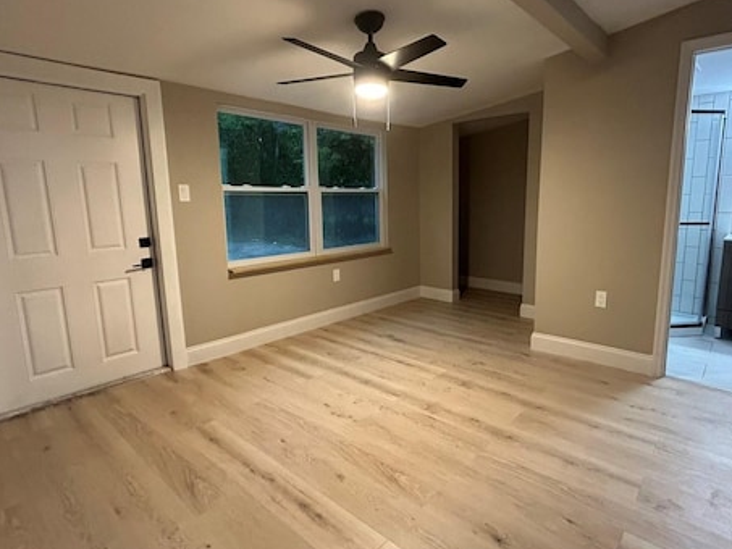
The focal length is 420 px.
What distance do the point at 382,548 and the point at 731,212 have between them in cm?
428

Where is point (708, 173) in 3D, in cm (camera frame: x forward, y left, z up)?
(358, -323, 95)

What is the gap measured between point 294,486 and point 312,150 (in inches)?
120

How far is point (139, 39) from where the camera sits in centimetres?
247

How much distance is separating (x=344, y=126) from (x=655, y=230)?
2.99 metres

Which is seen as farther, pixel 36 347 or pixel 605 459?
pixel 36 347

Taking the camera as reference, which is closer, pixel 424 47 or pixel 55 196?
pixel 424 47

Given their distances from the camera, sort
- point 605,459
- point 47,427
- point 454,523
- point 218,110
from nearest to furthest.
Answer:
point 454,523 → point 605,459 → point 47,427 → point 218,110

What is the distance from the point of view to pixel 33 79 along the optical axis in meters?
2.61

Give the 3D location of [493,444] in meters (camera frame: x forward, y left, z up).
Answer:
(2.15, -0.68, -0.89)

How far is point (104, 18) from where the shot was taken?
2247 mm

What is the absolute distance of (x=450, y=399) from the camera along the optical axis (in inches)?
104

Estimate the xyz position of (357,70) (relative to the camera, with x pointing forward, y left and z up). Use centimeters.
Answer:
(222, 3, 110)

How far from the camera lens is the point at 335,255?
4375mm

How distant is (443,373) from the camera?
9.95 feet

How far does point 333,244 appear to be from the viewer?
14.8 feet

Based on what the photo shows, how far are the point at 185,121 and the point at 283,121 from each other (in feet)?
3.10

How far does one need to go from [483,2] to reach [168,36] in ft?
5.86

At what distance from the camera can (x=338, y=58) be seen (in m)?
2.07

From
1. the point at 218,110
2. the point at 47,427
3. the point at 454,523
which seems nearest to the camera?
the point at 454,523

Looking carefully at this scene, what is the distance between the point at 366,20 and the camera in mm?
2300

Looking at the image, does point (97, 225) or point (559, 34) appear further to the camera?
point (97, 225)

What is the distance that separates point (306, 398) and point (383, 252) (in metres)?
2.37
